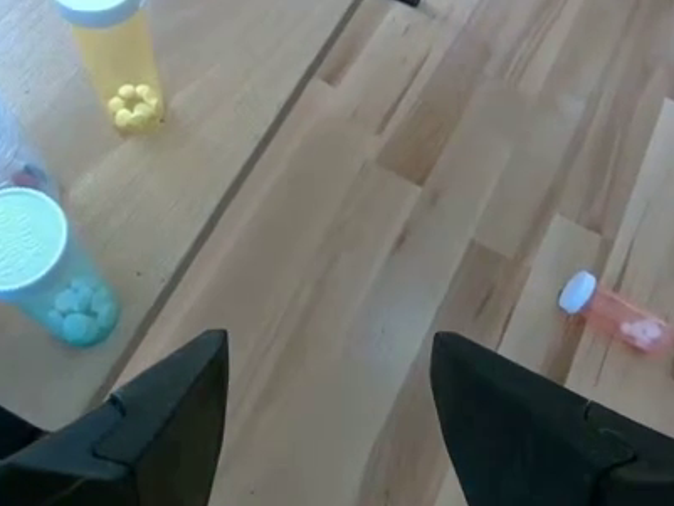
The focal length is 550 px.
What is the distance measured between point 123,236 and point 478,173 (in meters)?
0.28

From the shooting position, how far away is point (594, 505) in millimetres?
62

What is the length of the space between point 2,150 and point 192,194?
0.07m

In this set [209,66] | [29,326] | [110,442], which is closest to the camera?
[110,442]

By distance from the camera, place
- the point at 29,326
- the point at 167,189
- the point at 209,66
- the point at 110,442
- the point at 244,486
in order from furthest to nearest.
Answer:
1. the point at 244,486
2. the point at 209,66
3. the point at 167,189
4. the point at 29,326
5. the point at 110,442

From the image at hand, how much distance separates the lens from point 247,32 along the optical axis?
0.23 metres

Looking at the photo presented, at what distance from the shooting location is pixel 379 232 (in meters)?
0.36

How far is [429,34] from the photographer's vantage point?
44.1 centimetres

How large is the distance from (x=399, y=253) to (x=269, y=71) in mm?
172

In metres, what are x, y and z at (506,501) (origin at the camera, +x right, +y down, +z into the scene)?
(0.024, 0.036, 0.079)

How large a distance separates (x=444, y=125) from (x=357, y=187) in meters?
0.09

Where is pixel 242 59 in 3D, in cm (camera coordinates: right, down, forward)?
(-3.9, -8.0, 22.3)

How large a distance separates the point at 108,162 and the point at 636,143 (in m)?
0.38

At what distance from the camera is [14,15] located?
0.712 ft

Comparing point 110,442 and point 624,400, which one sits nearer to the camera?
point 110,442

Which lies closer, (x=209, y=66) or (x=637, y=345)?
(x=209, y=66)

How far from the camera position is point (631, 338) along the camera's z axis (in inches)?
14.00

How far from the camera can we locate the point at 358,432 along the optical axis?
0.31m

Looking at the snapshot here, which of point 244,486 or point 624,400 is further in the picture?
point 624,400

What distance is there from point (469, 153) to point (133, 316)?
0.955 ft

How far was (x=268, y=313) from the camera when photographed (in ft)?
1.09

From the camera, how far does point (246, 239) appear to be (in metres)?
0.35

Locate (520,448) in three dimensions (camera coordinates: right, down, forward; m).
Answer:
(0.025, 0.027, 0.076)
